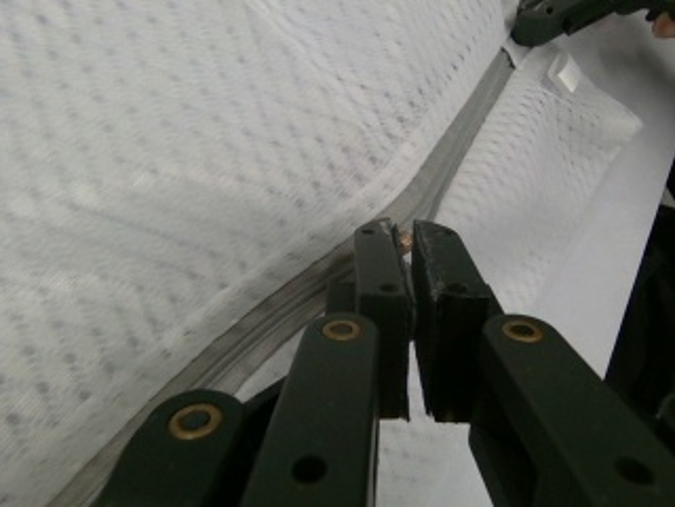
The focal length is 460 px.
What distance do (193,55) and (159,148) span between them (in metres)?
0.030

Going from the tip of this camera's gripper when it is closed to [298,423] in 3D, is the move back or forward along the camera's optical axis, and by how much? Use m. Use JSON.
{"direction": "back", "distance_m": 0.055}

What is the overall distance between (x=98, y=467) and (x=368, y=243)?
0.074 m

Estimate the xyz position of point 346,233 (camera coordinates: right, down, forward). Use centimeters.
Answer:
(0.3, -0.6, 13.9)

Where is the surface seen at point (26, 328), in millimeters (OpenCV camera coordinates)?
(-67, 16, 101)

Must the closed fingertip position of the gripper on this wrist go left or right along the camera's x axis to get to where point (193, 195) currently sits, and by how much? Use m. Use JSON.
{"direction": "left", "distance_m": 0.053}

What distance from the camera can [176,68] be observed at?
0.128m

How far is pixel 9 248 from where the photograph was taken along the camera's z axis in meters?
0.102

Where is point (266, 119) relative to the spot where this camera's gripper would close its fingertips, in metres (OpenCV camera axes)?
(-0.036, -0.042, 0.027)

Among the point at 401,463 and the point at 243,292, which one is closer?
the point at 243,292

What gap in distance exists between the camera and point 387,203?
0.151 metres

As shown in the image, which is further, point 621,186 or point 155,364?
point 621,186

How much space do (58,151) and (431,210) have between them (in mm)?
113

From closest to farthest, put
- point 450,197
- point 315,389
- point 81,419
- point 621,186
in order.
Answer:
1. point 315,389
2. point 81,419
3. point 450,197
4. point 621,186

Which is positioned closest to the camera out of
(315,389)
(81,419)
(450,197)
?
(315,389)

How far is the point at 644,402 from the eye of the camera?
0.885 ft

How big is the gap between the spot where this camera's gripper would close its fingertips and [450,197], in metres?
0.068

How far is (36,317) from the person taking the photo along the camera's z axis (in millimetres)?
102

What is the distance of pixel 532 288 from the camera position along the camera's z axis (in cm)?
18.2

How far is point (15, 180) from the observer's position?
0.345 ft

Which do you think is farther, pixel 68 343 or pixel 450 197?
pixel 450 197

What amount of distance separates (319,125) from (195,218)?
1.99 inches

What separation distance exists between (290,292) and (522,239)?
0.367 feet

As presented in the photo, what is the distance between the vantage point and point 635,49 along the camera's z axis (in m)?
0.260

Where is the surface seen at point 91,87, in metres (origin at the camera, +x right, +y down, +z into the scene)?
(-0.061, -0.041, 0.117)

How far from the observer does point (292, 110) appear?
14.3 centimetres

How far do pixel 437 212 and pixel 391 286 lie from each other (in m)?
0.087
